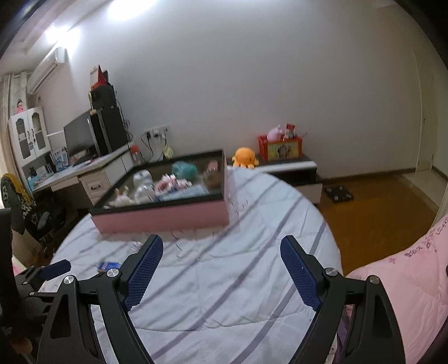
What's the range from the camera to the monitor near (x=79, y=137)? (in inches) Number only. 48.2
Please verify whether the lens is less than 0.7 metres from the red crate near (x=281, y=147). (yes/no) No
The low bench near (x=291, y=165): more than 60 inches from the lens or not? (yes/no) No
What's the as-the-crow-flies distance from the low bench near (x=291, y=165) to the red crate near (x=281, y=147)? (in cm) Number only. 16.7
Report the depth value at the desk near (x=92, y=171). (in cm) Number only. 101.0
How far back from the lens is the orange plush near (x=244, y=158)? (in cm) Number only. 119.7
